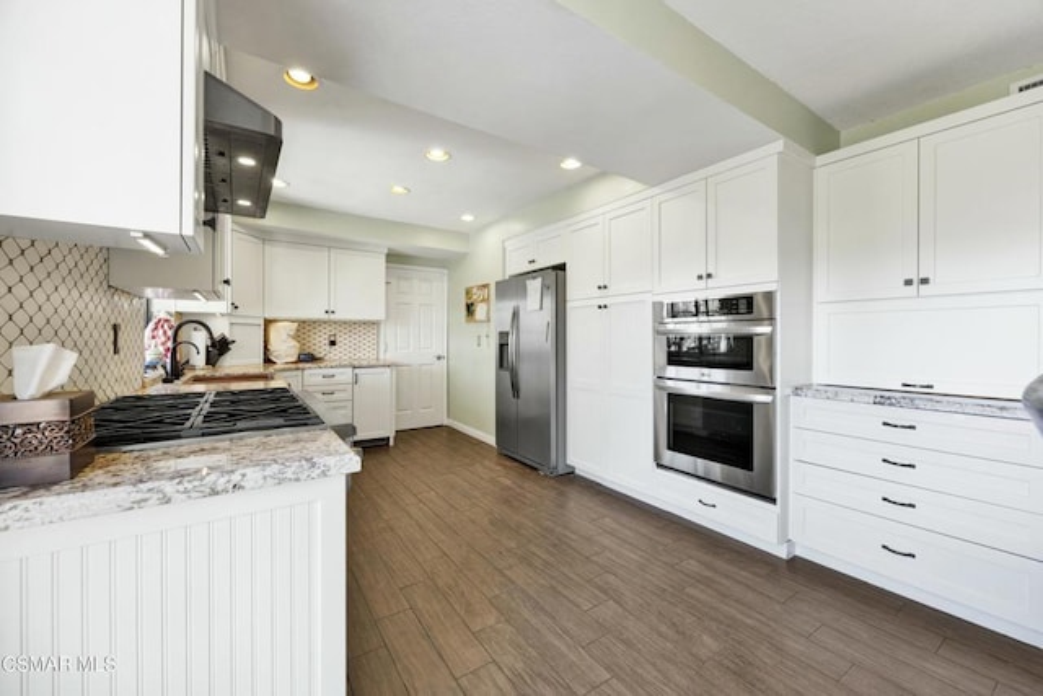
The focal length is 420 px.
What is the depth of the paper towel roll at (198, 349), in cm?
367.0
